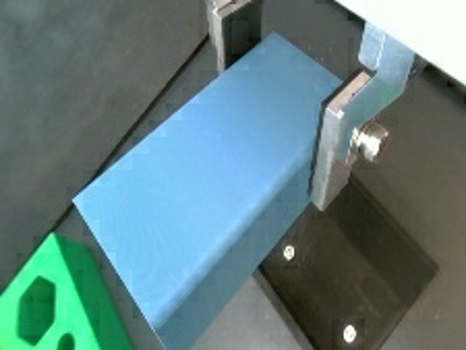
the block seen at <185, 218> actual length: 4.3 in.
depth reading for the block seen at <185, 218>: 4.5 in.
